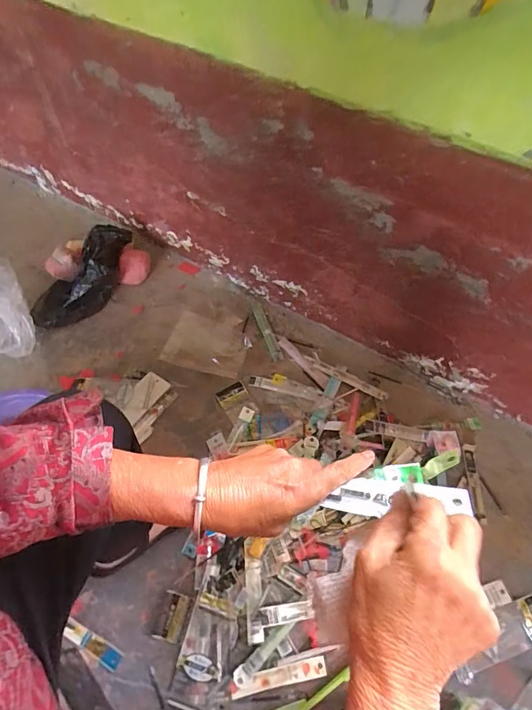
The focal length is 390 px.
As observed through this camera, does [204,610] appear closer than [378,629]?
No

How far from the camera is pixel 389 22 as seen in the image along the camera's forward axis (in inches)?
20.05

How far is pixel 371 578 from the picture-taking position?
0.777ft

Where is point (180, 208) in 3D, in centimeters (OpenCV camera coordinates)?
(-20.7, -35.4, 95.1)

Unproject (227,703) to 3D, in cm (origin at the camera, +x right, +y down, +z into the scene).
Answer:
(-5.7, 51.8, 58.5)

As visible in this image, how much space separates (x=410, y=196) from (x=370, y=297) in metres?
0.23

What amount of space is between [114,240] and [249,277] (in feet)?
1.19

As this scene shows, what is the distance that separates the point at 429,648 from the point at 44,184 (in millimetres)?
1330

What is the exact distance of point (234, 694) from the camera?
590 millimetres

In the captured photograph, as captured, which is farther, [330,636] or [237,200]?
[237,200]

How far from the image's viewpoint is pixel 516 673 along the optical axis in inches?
24.74

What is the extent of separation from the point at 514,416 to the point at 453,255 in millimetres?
429

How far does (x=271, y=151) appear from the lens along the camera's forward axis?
0.72 metres

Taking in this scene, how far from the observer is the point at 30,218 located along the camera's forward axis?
3.804ft

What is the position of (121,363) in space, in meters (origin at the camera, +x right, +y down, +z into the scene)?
(-0.329, 0.018, 0.897)

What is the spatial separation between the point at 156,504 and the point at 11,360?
76.7cm

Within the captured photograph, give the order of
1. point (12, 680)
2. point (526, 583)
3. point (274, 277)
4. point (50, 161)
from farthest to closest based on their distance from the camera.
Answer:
point (50, 161)
point (274, 277)
point (526, 583)
point (12, 680)

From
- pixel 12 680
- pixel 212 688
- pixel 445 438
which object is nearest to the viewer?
pixel 12 680

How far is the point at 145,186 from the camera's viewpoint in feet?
3.16

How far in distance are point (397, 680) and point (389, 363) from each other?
771 mm

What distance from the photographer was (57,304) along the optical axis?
94.3 cm

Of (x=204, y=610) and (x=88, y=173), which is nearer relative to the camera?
(x=204, y=610)

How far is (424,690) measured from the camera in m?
0.21
